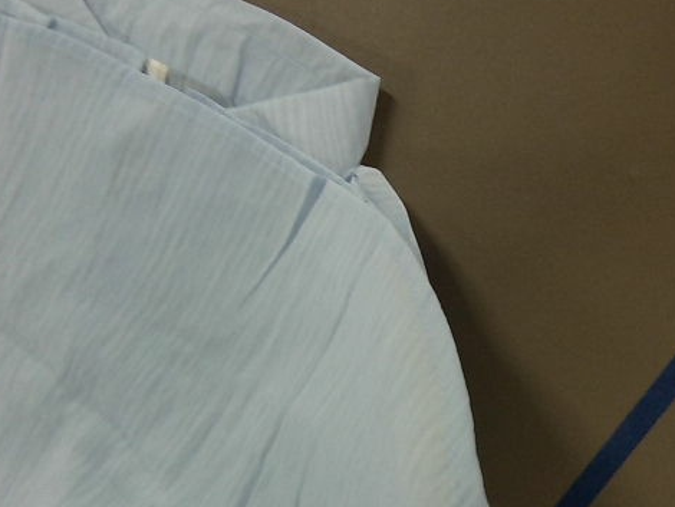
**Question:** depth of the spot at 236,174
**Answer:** About 30.4 cm.

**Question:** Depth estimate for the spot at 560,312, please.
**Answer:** Roughly 26.5 cm.

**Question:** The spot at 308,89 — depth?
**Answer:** Somewhere near 30.2 cm.

